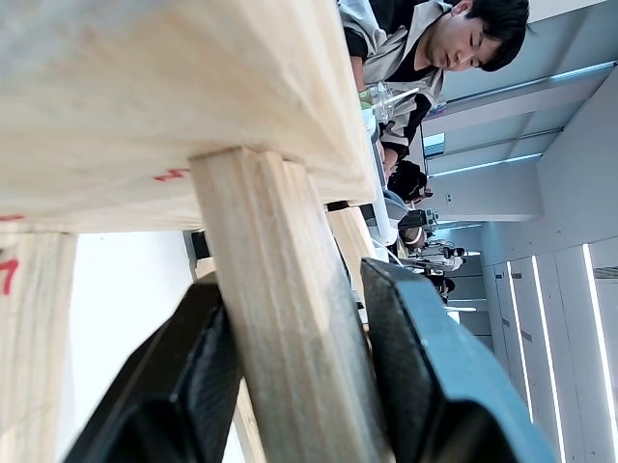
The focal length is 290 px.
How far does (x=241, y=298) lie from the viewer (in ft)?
0.213

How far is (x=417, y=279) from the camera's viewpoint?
7.1cm

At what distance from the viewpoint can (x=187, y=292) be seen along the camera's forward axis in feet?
0.239

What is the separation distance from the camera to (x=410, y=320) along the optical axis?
60 millimetres

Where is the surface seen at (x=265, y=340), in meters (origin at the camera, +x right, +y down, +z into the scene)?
(-0.009, 0.020, 0.063)

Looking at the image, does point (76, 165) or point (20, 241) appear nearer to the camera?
point (76, 165)

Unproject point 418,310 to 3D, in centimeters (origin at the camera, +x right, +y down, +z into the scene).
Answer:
(2.3, 1.3, 6.2)

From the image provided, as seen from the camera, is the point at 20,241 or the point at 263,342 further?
the point at 20,241

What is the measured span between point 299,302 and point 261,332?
1.1 centimetres

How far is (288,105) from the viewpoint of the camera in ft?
0.184

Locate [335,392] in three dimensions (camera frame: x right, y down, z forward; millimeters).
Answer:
(6, 30, 62)

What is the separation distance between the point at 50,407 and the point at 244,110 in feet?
0.480

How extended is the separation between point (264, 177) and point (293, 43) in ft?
0.082

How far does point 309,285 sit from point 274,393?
0.080ft

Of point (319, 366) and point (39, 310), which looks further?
point (39, 310)

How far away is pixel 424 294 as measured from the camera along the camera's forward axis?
6.6cm

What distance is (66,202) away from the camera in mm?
94

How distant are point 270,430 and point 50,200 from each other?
95mm

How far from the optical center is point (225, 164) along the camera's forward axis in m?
0.065

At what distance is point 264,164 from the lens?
0.211ft

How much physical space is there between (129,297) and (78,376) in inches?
2.03
